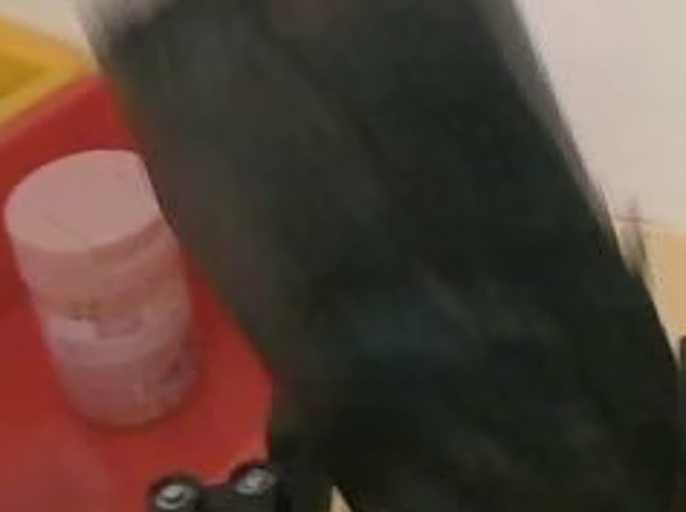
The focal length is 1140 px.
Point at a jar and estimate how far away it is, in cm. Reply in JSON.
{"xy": [94, 241], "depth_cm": 33.0}
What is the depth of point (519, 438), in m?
0.147
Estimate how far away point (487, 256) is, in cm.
14.4
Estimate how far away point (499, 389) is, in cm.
14.6
